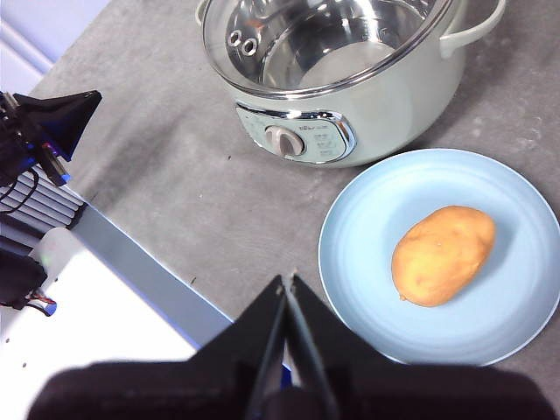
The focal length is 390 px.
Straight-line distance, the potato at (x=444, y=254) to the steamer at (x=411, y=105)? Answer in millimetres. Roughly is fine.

133 mm

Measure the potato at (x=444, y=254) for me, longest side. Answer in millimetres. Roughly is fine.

94 mm

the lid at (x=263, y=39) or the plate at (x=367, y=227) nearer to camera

the plate

